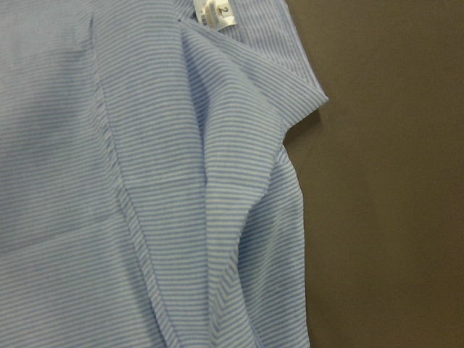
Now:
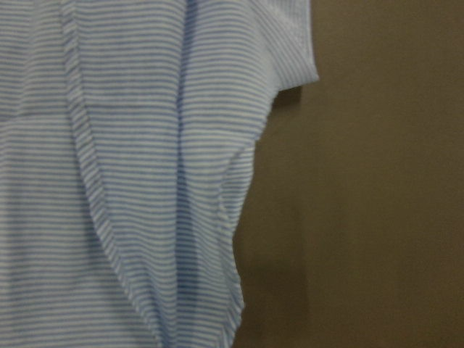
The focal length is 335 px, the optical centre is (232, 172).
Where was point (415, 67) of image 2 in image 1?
[412, 49]
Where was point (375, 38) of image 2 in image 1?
[366, 40]
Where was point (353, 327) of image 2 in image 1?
[437, 297]
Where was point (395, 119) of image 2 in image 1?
[410, 102]
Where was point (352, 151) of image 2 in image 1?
[381, 145]
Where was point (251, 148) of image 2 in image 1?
[293, 180]
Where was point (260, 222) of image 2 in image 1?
[322, 233]
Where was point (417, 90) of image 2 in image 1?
[422, 69]
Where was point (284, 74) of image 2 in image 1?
[298, 107]
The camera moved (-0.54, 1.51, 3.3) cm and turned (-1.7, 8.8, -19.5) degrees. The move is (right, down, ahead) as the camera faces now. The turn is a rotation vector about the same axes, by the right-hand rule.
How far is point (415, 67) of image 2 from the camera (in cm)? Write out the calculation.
Match in image 1: (412, 49)
Lens distortion: small
Corrected for the turn = (412, 49) rotated by (1.7, -8.8, 19.5) degrees = (382, 102)
Parallax in y = 102 - 67 = 35 px
Pixels from centre = 102 - 172 = -70 px
Depth = (focal length × move down - pixels from centre × move ahead) / parallax = (335 × 1.51 - (-70) × 3.3) / 35 = (505.85 - (-231)) / 35 = 736.85 / 35 = 21.1 cm
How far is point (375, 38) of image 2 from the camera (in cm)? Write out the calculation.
Match in image 1: (366, 40)
Lens distortion: small
Corrected for the turn = (366, 40) rotated by (1.7, -8.8, 19.5) degrees = (347, 78)
Parallax in y = 78 - 38 = 40 px
Pixels from centre = 78 - 172 = -94 px
Depth = (focal length × move down - pixels from centre × move ahead) / parallax = (335 × 1.51 - (-94) × 3.3) / 40 = (505.85 - (-310.2)) / 40 = 816.05 / 40 = 20.4 cm
